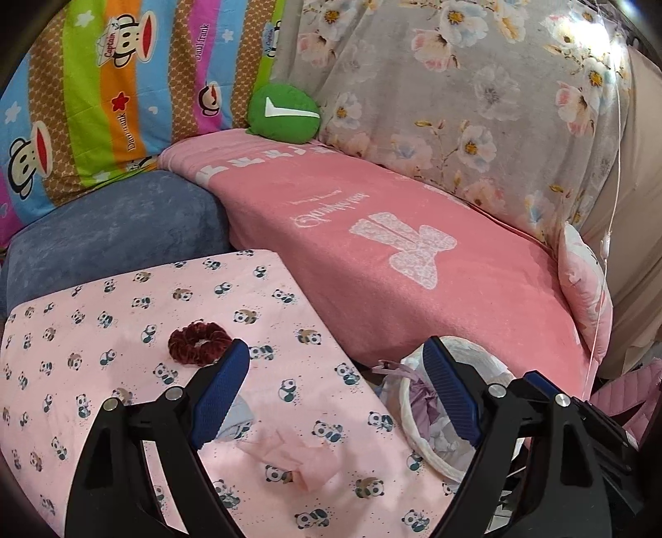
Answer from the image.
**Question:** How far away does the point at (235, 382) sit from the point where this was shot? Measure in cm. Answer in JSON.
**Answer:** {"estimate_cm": 9.6}

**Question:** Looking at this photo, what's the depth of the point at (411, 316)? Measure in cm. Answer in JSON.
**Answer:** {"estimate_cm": 43.3}

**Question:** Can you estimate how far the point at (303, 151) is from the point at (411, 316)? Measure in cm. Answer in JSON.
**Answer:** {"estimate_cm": 77.3}

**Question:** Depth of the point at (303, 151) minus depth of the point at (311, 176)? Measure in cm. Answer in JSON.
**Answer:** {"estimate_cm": 18.1}

